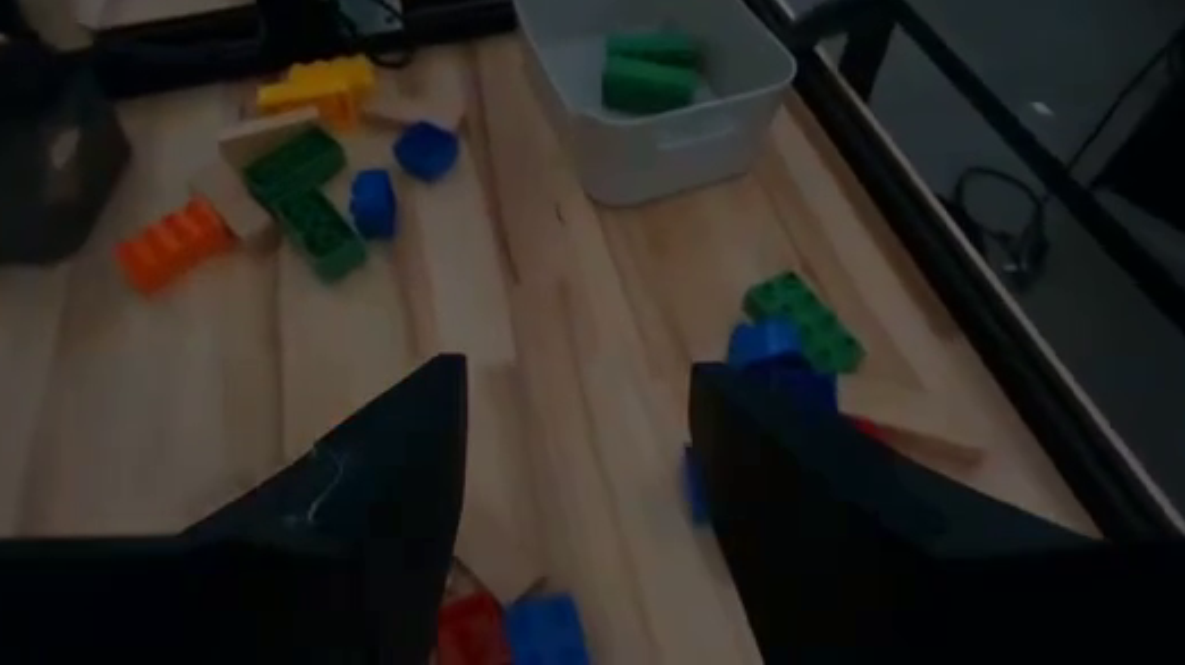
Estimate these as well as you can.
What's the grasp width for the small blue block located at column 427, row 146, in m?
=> I'd estimate 0.040 metres.
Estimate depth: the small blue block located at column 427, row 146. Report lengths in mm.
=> That's 505 millimetres.
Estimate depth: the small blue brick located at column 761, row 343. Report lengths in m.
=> About 0.387 metres.
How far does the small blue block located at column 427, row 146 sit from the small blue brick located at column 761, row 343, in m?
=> About 0.254 metres, straight-line.
